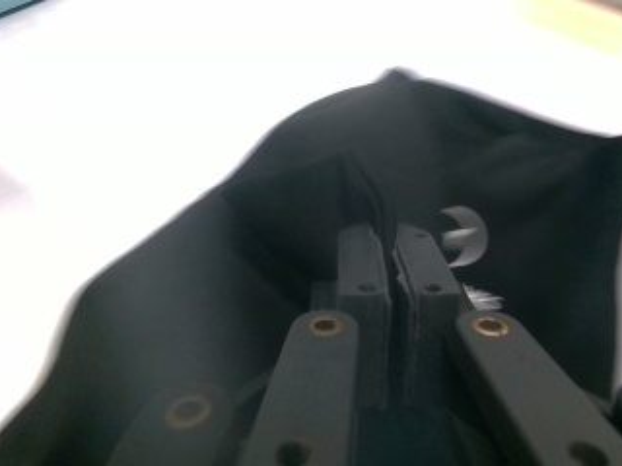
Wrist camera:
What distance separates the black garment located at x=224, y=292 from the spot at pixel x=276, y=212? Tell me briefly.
About 3.5 centimetres.
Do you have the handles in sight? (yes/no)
No
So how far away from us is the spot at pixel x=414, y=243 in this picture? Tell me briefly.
About 9.3 centimetres.
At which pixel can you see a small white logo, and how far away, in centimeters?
x=465, y=233, 14.6 centimetres
